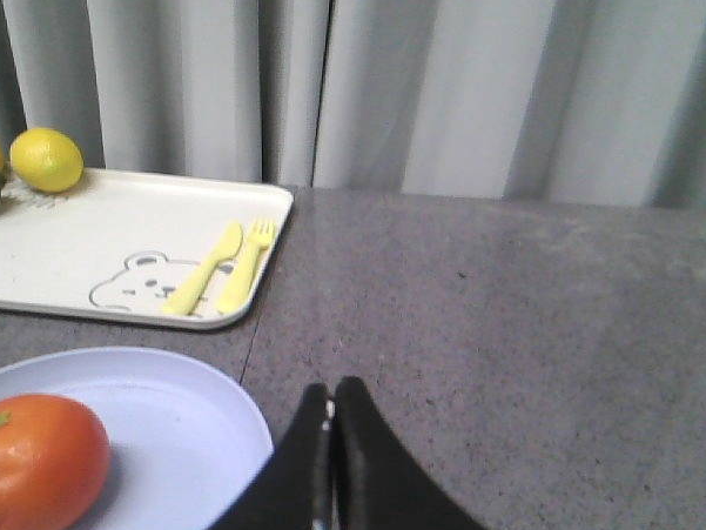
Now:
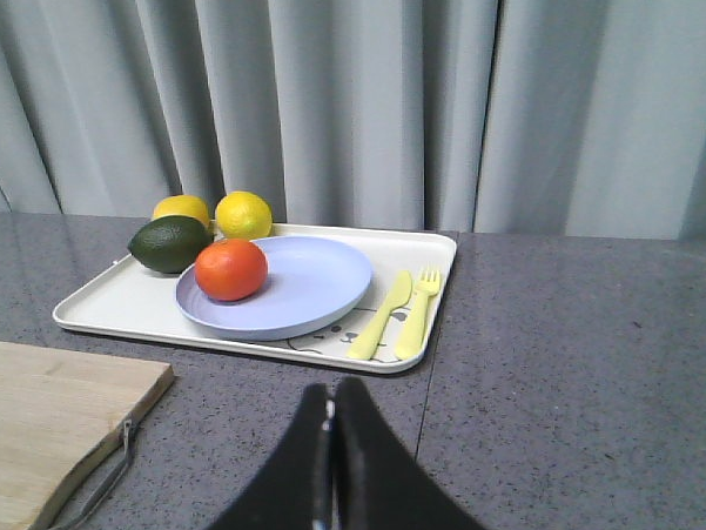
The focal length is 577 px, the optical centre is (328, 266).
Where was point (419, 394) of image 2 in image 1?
[241, 349]
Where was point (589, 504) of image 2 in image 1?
hidden
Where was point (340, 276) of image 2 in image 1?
[162, 227]
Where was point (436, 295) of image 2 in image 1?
[267, 247]
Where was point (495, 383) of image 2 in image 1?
[322, 335]
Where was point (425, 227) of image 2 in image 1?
[263, 179]
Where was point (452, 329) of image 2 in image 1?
[283, 282]
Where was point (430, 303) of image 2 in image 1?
[260, 256]
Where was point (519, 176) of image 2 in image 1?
[357, 129]
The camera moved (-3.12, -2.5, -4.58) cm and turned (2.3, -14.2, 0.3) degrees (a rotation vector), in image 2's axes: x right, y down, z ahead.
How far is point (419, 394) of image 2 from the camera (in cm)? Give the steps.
Match in image 1: (241, 349)
Lens distortion: small
Corrected for the turn = (241, 349) rotated by (-2.3, 14.2, -0.3) degrees = (385, 372)
Parallax in x = 385 − 419 = -34 px
Pixels from centre = 385 − 328 = 57 px
Depth = (focal length × move right − pixels from centre × move ahead) / parallax = (577 × (-3.12) − 57 × (-4.58)) / (-34) = (-1800.24 − (-261.06)) / (-34) = -1539.18 / (-34) = 45.3 cm
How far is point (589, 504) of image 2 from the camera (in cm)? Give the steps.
Match in image 1: hidden, so can't triangulate
Depth by eye ≈ 35.8 cm
